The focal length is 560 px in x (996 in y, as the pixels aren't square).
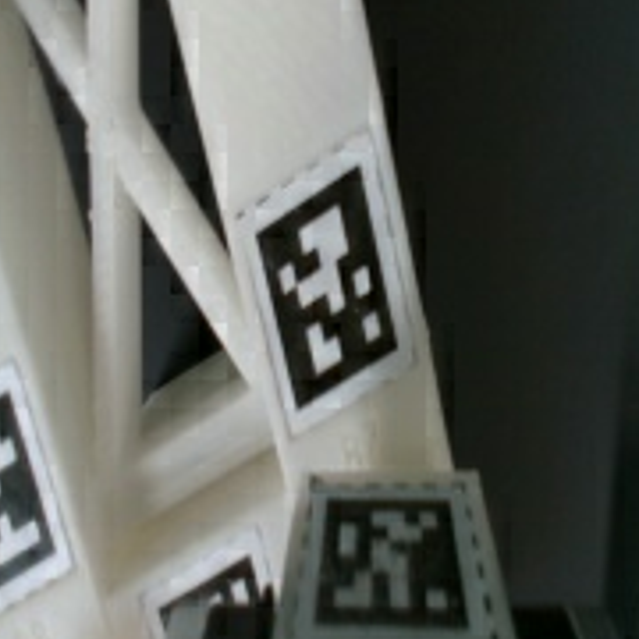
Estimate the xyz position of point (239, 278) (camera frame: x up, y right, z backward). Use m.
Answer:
(0.004, -0.015, -0.106)

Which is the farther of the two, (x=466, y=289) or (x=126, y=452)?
(x=466, y=289)

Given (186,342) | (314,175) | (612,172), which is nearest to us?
(314,175)

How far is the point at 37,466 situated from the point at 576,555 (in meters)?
0.186

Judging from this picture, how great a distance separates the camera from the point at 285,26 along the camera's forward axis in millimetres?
100

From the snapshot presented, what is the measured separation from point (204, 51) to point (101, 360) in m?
0.044

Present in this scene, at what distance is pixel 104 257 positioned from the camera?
118 mm

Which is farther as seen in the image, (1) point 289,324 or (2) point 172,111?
(2) point 172,111

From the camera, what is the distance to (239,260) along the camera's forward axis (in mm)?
105

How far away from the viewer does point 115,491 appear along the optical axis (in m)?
0.121

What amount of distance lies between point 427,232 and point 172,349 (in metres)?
0.097

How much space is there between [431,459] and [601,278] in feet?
0.394

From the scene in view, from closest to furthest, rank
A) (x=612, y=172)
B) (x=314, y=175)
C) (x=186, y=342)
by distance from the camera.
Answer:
(x=314, y=175), (x=612, y=172), (x=186, y=342)

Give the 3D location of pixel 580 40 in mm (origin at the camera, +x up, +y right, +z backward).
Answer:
(52, 87, -185)

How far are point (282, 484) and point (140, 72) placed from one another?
0.391 feet

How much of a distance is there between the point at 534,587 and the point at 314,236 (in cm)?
15.6

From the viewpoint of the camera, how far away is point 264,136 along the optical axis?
4.02 inches

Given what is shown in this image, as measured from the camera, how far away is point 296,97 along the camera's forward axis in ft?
0.330

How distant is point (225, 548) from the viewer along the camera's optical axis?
0.113 m

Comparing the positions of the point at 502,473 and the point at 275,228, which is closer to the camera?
the point at 275,228

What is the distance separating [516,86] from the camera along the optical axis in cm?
18.8

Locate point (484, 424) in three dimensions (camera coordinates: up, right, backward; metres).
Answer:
(-0.022, 0.062, -0.207)

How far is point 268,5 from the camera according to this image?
99mm
